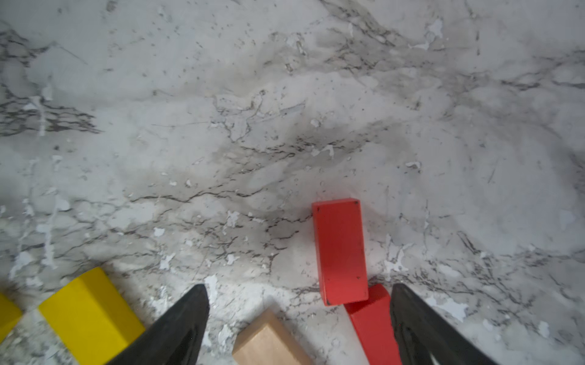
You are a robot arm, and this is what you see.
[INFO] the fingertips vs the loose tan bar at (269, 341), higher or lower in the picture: higher
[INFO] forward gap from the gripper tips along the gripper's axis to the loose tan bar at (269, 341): 0.9 cm
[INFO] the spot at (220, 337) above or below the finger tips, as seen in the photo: below
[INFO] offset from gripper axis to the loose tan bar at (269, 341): left: 1.6 cm / down: 5.1 cm
